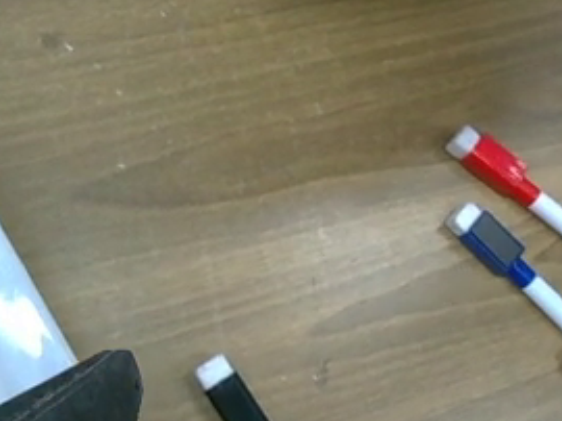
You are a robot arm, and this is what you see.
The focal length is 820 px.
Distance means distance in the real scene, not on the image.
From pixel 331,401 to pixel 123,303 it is 8.2 centimeters.
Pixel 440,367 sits 30.6 centimeters from the camera.
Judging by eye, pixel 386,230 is 31.5 centimeters from the camera.
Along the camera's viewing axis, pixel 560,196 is 33.2 centimeters out.
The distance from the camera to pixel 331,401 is 29.6 centimeters.
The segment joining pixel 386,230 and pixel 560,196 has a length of 8.0 centimeters.
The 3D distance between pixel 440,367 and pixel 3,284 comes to 17.6 centimeters.
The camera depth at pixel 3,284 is 18.6 centimeters.
